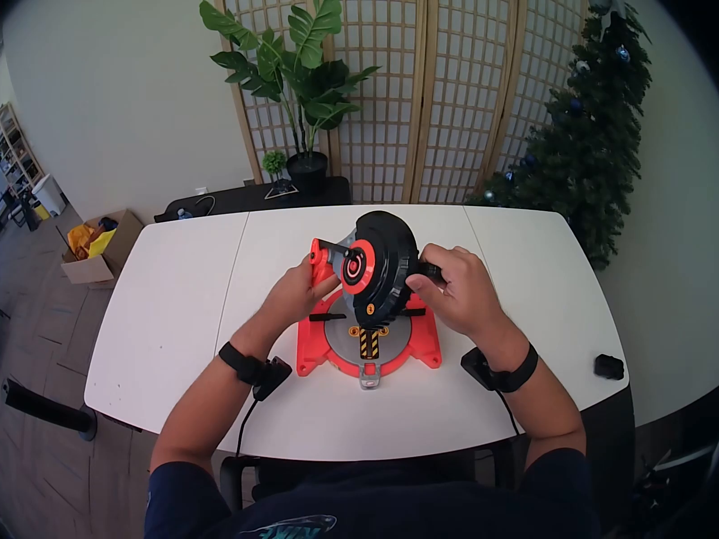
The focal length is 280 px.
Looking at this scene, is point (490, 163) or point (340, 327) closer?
point (340, 327)

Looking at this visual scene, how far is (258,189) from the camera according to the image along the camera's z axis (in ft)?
4.21

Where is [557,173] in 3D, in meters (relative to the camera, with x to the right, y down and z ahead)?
(0.697, -0.335, 0.735)

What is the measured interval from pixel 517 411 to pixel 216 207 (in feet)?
4.53

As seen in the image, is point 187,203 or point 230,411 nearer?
point 230,411

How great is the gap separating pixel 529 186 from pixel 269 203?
1083 millimetres

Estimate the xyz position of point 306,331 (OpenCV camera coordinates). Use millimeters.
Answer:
(-91, 109, 467)

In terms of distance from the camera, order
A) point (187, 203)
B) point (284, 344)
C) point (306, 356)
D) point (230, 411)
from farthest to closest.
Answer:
1. point (187, 203)
2. point (284, 344)
3. point (306, 356)
4. point (230, 411)

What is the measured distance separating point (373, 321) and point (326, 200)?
1.20 metres

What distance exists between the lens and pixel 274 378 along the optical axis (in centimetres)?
36.0

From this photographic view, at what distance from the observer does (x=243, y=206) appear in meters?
1.17

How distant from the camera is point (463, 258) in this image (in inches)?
10.73

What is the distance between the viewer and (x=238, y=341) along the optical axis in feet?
1.05

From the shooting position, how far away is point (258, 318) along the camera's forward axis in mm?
346

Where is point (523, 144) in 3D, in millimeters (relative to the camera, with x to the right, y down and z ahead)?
(865, -650, 1144)

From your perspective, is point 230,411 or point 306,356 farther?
point 306,356

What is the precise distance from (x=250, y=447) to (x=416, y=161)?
4.266 feet

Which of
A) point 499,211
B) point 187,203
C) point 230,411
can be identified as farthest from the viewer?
point 187,203

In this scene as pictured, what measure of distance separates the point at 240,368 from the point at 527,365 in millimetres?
354

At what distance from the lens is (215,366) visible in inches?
11.83

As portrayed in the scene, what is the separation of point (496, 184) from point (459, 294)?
1.25 m

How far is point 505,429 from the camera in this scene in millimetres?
410

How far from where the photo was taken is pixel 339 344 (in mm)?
455
